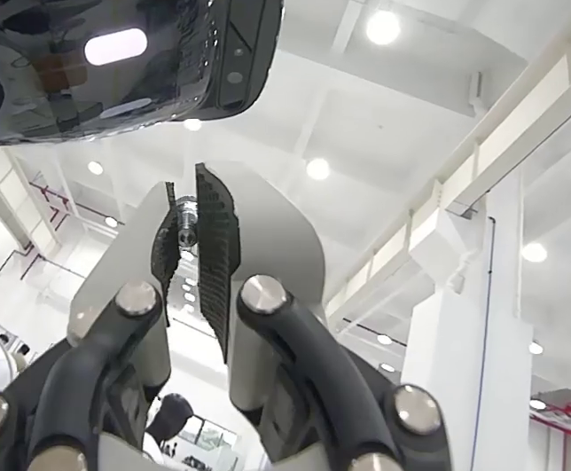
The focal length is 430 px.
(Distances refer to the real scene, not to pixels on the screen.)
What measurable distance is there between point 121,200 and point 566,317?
7027 mm

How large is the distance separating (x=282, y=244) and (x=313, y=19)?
4.358 meters

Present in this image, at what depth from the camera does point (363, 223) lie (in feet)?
20.066

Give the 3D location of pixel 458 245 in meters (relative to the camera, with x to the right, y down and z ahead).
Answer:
(1.655, 0.098, 4.453)

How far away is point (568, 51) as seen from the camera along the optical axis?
320.3 cm

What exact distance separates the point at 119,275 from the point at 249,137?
530.7cm

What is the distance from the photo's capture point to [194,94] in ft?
0.978

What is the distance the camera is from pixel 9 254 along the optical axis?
7197 mm

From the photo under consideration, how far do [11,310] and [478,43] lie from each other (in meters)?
7.973

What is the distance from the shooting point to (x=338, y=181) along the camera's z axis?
552.9 centimetres

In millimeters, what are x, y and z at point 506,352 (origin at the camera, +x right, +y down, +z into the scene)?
(2091, 1130, 4473)

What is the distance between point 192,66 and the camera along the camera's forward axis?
0.275 meters

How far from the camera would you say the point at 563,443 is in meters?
8.471

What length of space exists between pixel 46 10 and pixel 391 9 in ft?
13.603

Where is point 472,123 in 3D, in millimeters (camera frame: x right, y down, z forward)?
(1774, -1082, 4284)

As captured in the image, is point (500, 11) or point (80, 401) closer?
point (80, 401)

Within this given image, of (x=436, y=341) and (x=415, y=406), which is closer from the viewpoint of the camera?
(x=415, y=406)

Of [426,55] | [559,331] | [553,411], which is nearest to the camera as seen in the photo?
[426,55]

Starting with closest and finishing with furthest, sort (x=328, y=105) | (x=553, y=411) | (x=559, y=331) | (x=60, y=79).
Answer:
(x=60, y=79) < (x=328, y=105) < (x=559, y=331) < (x=553, y=411)

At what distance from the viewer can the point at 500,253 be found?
4650mm

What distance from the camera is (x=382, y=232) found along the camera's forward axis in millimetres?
5836

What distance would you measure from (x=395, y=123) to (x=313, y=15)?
1.406 m

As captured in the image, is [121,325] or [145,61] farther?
[145,61]
